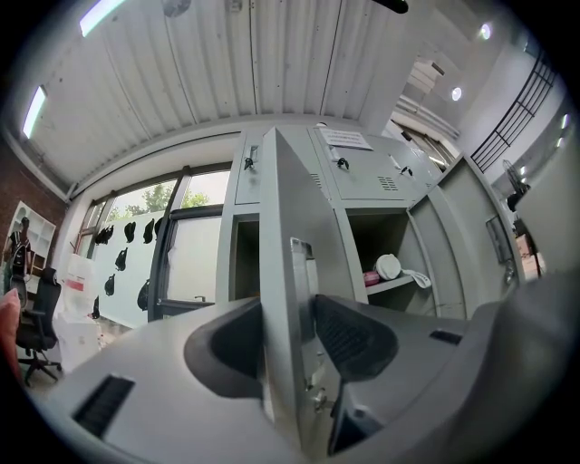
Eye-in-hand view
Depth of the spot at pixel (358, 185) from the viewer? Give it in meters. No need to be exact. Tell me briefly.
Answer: The depth of the spot at pixel (358, 185) is 0.39 meters.
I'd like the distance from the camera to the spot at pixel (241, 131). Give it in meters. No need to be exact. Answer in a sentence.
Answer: The estimated depth of the spot at pixel (241, 131) from the camera is 0.50 meters.
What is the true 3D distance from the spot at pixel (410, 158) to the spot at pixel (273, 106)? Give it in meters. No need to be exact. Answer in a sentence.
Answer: Measured in 3D, the distance from the spot at pixel (410, 158) to the spot at pixel (273, 106) is 1.44 meters.
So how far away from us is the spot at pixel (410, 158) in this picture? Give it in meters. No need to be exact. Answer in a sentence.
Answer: Along the camera's viewing axis, the spot at pixel (410, 158) is 0.52 meters out.
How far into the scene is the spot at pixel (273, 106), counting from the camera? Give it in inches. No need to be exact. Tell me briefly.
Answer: The spot at pixel (273, 106) sits 46 inches from the camera.
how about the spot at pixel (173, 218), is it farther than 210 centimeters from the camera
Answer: No
